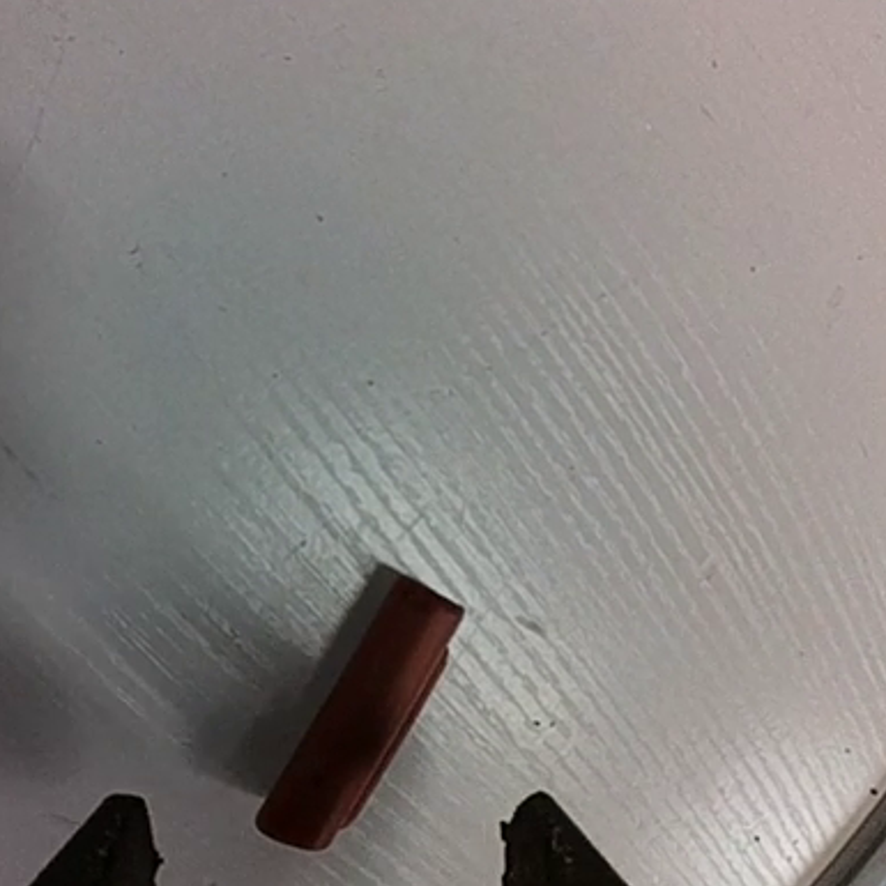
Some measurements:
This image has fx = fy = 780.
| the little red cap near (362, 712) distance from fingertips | 2 centimeters |
